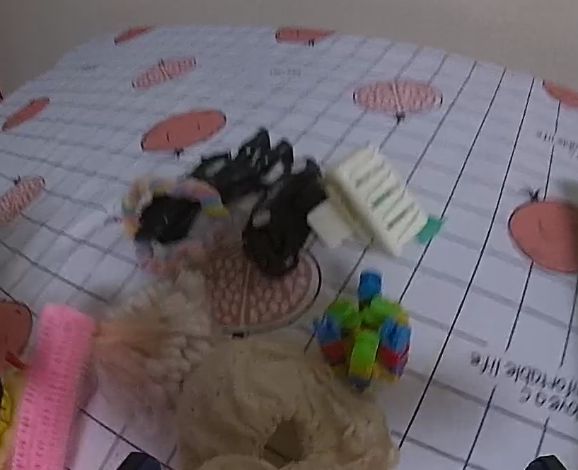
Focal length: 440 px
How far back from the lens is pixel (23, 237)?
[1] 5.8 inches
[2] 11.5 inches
2
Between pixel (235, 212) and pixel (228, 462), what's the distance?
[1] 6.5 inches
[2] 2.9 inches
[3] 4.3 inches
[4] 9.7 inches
1
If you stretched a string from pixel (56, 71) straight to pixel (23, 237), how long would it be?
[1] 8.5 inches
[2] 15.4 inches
2
